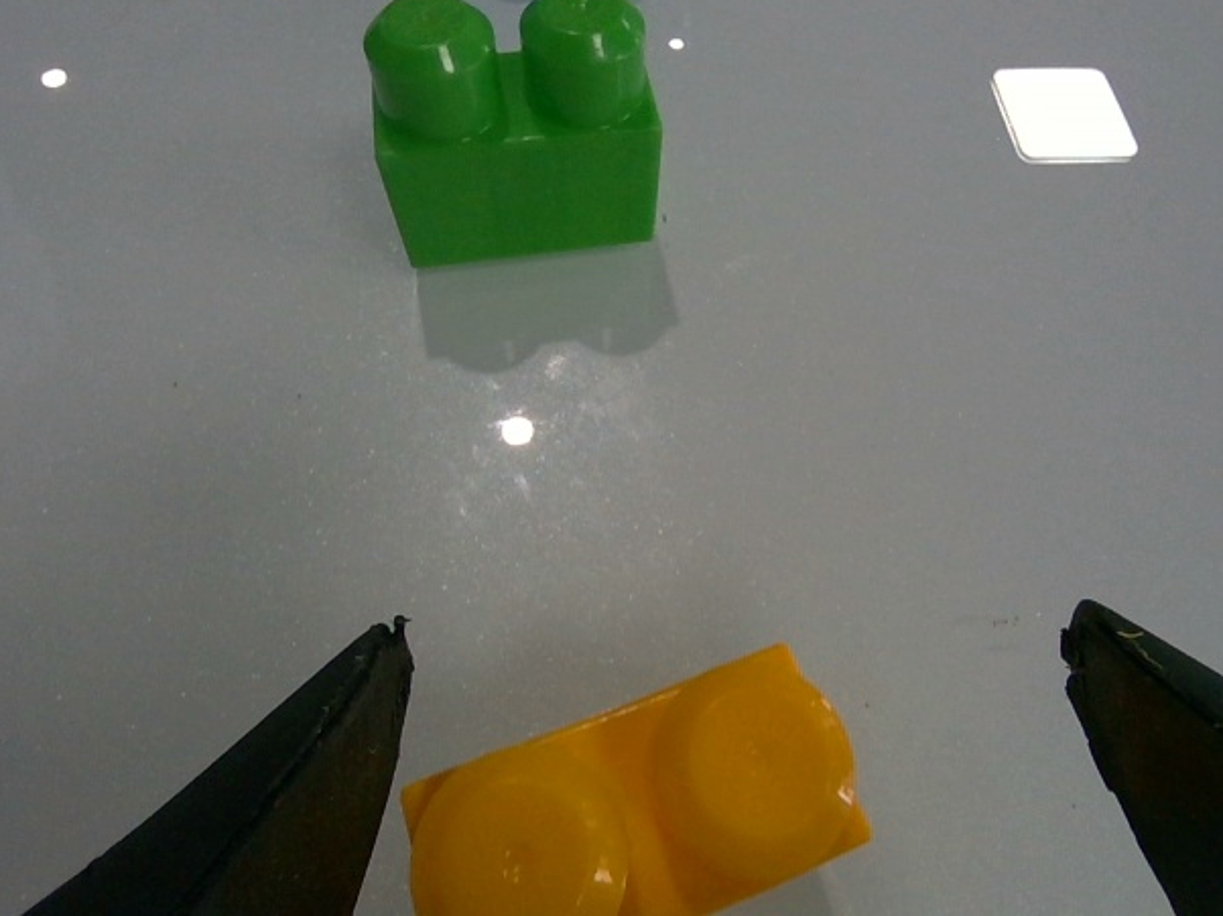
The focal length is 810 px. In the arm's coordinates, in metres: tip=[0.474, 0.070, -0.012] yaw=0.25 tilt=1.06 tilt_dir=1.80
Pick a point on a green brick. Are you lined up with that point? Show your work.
Green brick: at (515, 122)
Going straight down, the gripper lands at: (691, 657)
Offset right in the image ≈ -0.037 m
Offset up in the image ≈ 0.116 m
Image right, in the arm's axes = (cos(yaw), sin(yaw)) = (cos(0.25), sin(0.25)) = (0.969, 0.247)
Image up, in the arm's axes = (-sin(yaw), cos(yaw)) = (-0.247, 0.969)
Move = offset right × image right + offset up × image up = -0.037 × (0.969, 0.247) + 0.116 × (-0.247, 0.969) = (-0.065, 0.103) m
Goal = tip + move = (0.474, 0.070) + (-0.065, 0.103) = (0.409, 0.173) m
Distance to move = √((-0.065)² + 0.103²) = 0.122 m
Lined up (within 0.02 m)? 0.122 ≥ 0.02, so no
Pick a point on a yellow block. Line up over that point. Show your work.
Yellow block: at (642, 797)
Going straight down, the gripper lands at: (691, 657)
Offset right in the image ≈ -0.007 m
Offset up in the image ≈ -0.020 m
Image right, in the arm's axes = (cos(yaw), sin(yaw)) = (cos(0.25), sin(0.25)) = (0.969, 0.247)
Image up, in the arm's axes = (-sin(yaw), cos(yaw)) = (-0.247, 0.969)
Move = offset right × image right + offset up × image up = -0.007 × (0.969, 0.247) + (-0.020) × (-0.247, 0.969) = (-0.002, -0.021) m
Goal = tip + move = (0.474, 0.070) + (-0.002, -0.021) = (0.472, 0.049) m
Distance to move = √((-0.002)² + (-0.021)²) = 0.021 m
Lined up already (within 0.02 m)? 0.021 ≥ 0.02, so no
